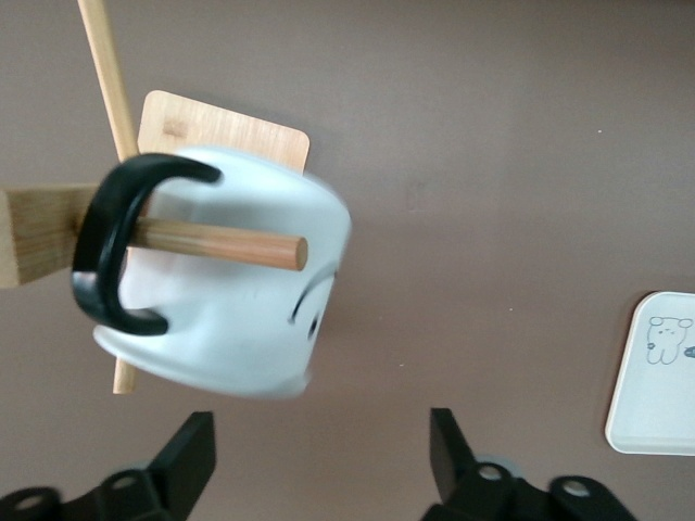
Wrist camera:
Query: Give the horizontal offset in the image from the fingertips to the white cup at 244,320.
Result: Left by 26 mm.
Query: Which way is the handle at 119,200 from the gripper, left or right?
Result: Left.
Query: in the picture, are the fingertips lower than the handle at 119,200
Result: Yes.
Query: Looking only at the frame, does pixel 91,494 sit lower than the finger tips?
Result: Yes.
